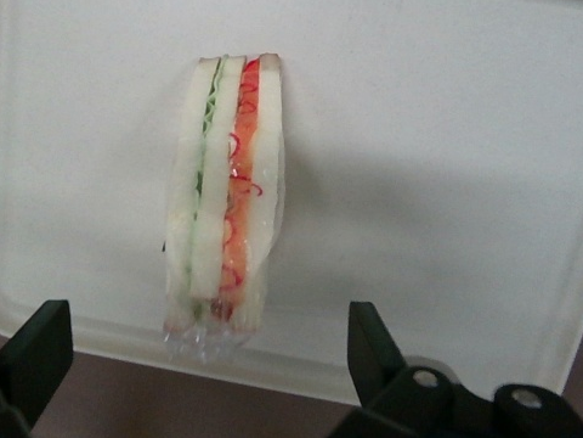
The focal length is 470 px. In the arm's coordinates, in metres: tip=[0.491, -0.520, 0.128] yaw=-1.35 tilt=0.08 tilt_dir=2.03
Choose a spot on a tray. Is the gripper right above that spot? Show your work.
Tray: at (459, 121)
Where the gripper would land: (223, 273)
Offset right in the picture ≈ 0.123 m
Offset up in the picture ≈ 0.052 m
Picture right, in the arm's axes = (cos(yaw), sin(yaw)) = (cos(-1.35), sin(-1.35)) = (0.219, -0.976)
Picture up, in the arm's axes = (-sin(yaw), cos(yaw)) = (0.976, 0.219)
Move = offset right * picture right + offset up * picture up = 0.123 * (0.219, -0.976) + 0.052 * (0.976, 0.219) = (0.078, -0.109) m
Goal = tip + move = (0.491, -0.520) + (0.078, -0.109) = (0.569, -0.629) m
Distance to move = sqrt(0.078^2 + (-0.109)^2) = 0.134 m
Lined up (within 0.02 m)? 0.134 >= 0.02, so no
